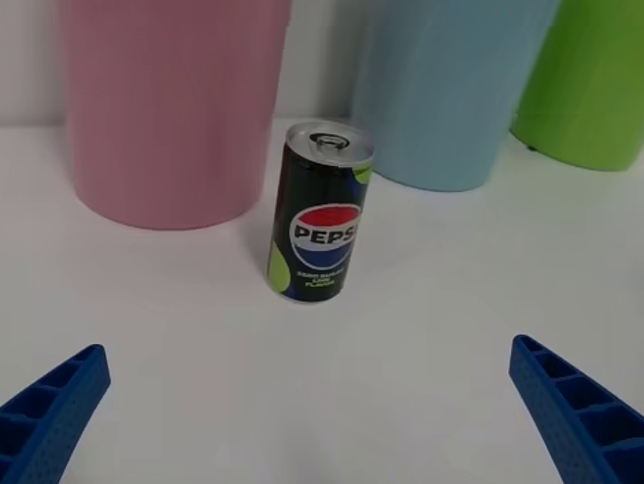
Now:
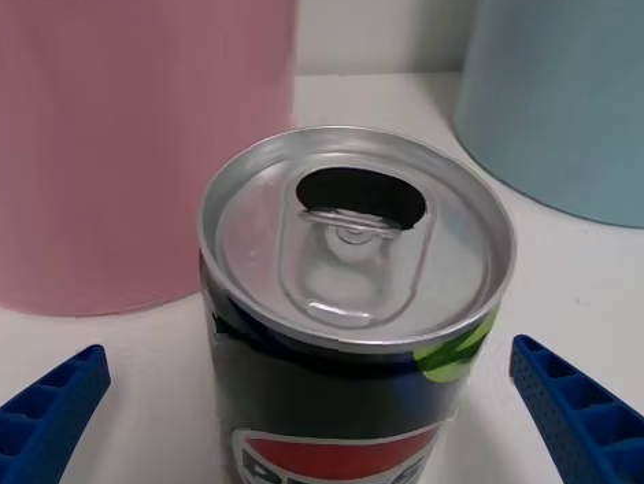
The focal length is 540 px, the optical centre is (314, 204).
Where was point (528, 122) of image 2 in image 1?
[386, 135]
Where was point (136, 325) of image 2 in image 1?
[204, 234]
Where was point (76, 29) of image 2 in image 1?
[210, 89]
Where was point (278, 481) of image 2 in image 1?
[308, 233]
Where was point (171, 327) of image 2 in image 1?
[222, 234]
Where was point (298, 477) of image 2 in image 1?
[315, 228]
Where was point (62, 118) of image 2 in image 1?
[196, 125]
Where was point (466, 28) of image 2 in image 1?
[350, 88]
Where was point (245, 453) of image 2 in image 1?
[296, 226]
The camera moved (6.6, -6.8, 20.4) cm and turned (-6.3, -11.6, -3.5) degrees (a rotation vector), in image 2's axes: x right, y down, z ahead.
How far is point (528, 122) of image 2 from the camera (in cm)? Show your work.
Same point in image 1: (386, 135)
Lens distortion: small
Corrected for the turn = (386, 135) rotated by (6.3, 11.6, 3.5) degrees = (511, 77)
Shift in y = 77 − 122 = -45 px
Pixels from centre = 77 − 204 = -127 px
Depth = (focal length × move down − pixels from centre × move ahead) ÷ shift = (540 × (-6.8) − (-127) × 20.4) ÷ (-45) = (-3672 − (-2590.8)) ÷ (-45) = -1081.2 ÷ (-45) = 24.0 cm
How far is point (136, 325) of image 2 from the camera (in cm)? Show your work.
Same point in image 1: (204, 234)
Lens distortion: small
Corrected for the turn = (204, 234) rotated by (6.3, 11.6, 3.5) degrees = (315, 171)
Shift in x = 315 − 136 = 179 px
Pixels from centre = 315 − 314 = 1 px
Depth = (focal length × move right − pixels from centre × move ahead) ÷ shift = (540 × 6.6 − 1 × 20.4) ÷ 179 = (3564 − 20.4) ÷ 179 = 3543.6 ÷ 179 = 19.8 cm
